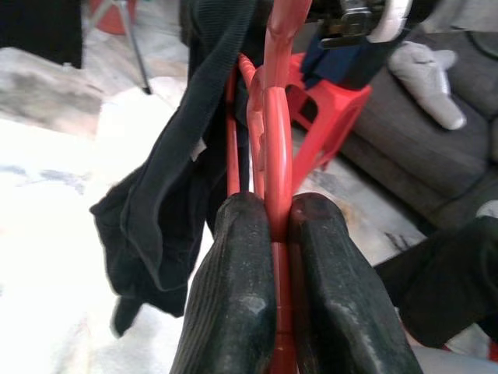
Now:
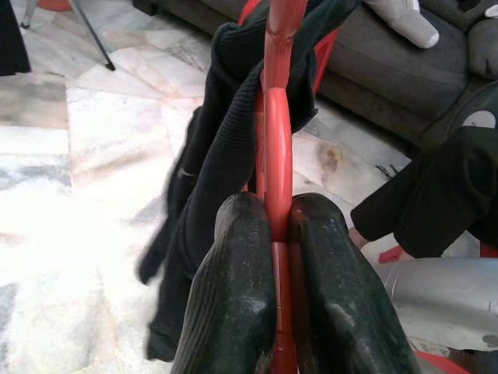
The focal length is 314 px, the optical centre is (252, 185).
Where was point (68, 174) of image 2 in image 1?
[84, 184]
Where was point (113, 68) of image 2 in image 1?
[150, 93]
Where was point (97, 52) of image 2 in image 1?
[138, 75]
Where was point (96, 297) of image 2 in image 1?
[80, 315]
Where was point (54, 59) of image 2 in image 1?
[97, 75]
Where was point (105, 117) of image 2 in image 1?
[131, 136]
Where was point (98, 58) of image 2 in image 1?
[138, 80]
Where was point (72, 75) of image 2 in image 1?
[111, 92]
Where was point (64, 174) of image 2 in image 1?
[80, 184]
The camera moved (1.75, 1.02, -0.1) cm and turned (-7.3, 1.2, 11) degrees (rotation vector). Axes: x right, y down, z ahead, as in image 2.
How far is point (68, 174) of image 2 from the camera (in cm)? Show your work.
Match in image 1: (84, 184)
Lens distortion: small
Without the rotation = (84, 184) rotated by (7.3, -1.2, -11) degrees = (74, 177)
Shift in x = 74 - 68 = 6 px, too small to triangulate
Depth by eye ~ 86.5 cm
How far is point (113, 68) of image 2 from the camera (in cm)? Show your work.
Match in image 1: (150, 93)
Lens distortion: small
Without the rotation = (150, 93) rotated by (7.3, -1.2, -11) degrees = (118, 70)
Shift in x = 118 - 113 = 5 px, too small to triangulate
Depth by eye ~ 115.6 cm
